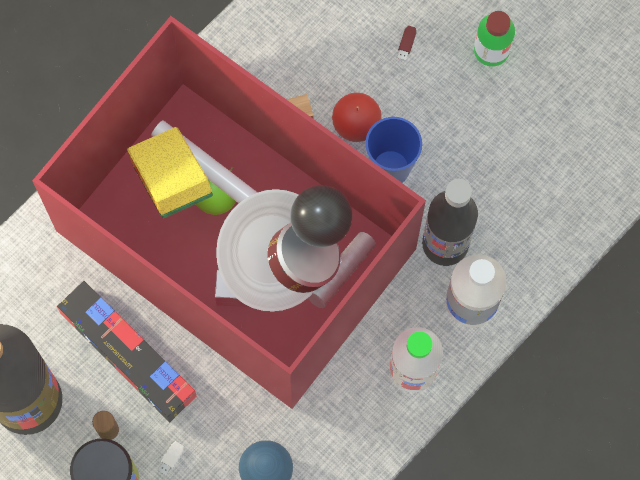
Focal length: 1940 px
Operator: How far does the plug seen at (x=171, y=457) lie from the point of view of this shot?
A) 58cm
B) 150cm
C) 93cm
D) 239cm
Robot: D) 239cm
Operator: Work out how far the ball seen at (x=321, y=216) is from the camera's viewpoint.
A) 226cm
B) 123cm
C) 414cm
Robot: A) 226cm
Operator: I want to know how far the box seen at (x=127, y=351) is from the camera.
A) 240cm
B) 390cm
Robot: A) 240cm
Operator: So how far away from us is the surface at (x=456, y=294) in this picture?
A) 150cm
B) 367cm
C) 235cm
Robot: C) 235cm
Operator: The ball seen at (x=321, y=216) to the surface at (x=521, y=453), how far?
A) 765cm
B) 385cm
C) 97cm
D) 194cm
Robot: C) 97cm
